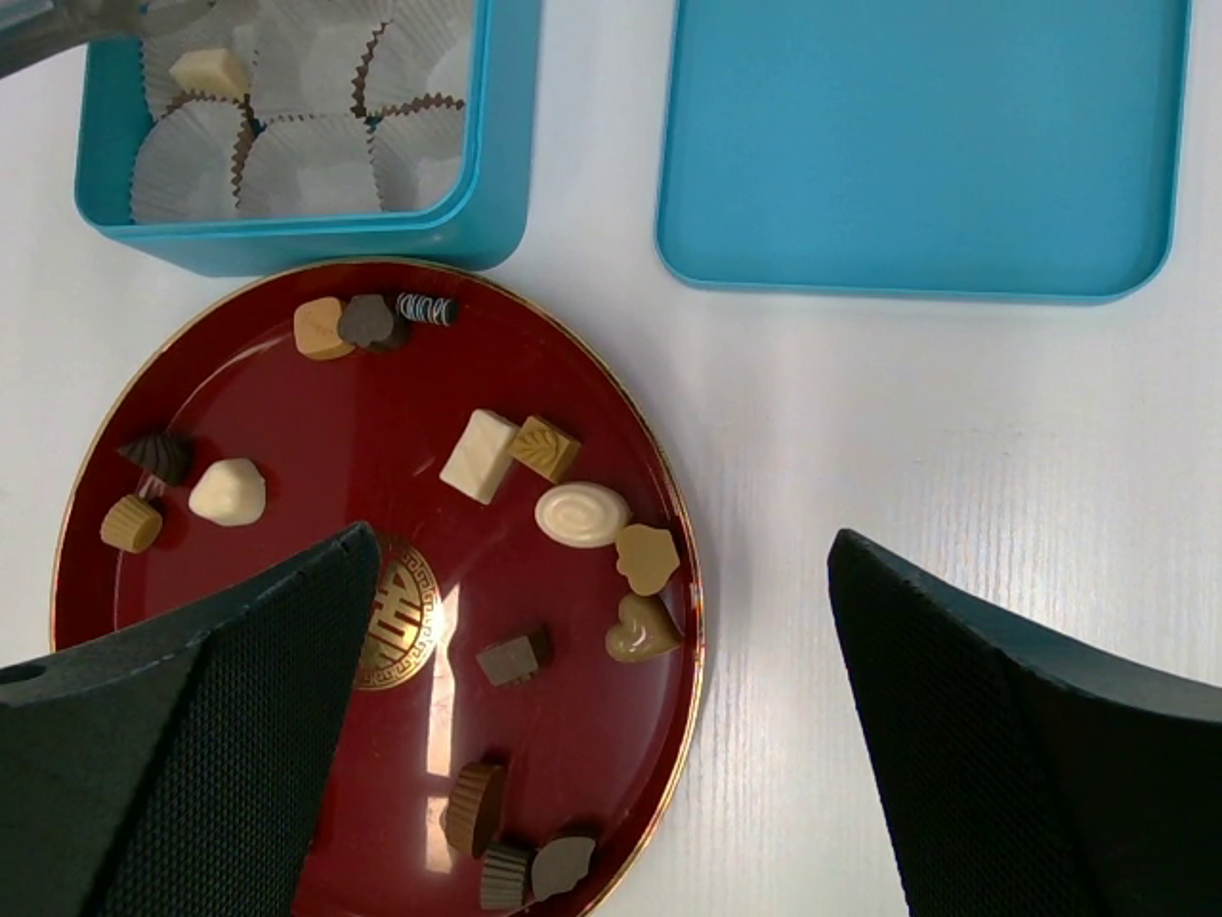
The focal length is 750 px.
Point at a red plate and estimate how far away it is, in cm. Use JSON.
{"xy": [350, 438], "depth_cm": 33.9}
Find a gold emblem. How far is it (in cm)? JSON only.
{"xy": [401, 640], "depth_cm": 32.5}
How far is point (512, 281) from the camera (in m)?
0.330
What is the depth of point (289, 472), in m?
0.345
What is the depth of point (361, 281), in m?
0.325
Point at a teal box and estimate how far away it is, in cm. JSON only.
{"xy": [472, 230], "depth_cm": 29.7}
